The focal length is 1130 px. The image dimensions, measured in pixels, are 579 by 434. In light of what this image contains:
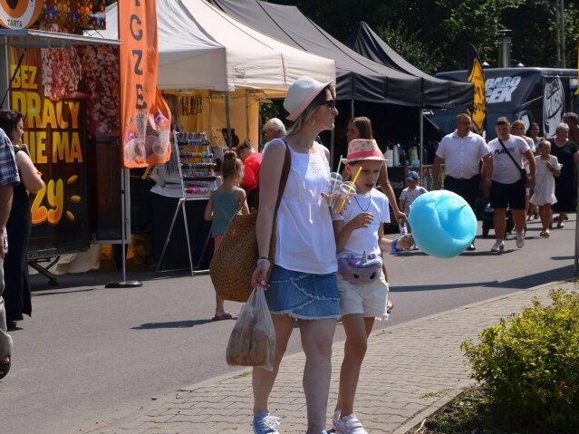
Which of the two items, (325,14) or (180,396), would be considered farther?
(325,14)

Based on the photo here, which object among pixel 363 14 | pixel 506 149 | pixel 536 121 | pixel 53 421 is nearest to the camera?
pixel 53 421

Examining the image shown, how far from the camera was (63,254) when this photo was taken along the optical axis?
42.9 ft

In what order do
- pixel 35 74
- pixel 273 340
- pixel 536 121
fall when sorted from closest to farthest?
pixel 273 340 → pixel 35 74 → pixel 536 121

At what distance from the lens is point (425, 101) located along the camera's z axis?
20.1 metres

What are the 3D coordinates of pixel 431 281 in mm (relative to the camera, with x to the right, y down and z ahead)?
(1666, 753, 13180)

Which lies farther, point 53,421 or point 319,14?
point 319,14

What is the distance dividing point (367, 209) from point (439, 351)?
2.50 m

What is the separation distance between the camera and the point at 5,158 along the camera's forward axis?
7.36 metres

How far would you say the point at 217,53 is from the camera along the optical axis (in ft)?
45.9

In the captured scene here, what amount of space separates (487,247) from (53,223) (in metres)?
7.13

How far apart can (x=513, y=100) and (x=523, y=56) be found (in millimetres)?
23867

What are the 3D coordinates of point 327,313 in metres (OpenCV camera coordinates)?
(0.18, 0.47, 5.43)

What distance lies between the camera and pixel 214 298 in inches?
462

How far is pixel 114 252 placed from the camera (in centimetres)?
1480

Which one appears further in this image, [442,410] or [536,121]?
[536,121]

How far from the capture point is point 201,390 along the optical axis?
22.8 ft

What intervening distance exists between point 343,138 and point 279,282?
15.9 meters

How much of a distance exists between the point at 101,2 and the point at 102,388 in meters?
7.59

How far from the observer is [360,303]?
574cm

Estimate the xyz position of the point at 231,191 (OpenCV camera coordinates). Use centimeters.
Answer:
(-54, -24, 1052)

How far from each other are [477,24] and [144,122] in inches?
1265

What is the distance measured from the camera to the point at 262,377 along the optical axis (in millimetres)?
5629
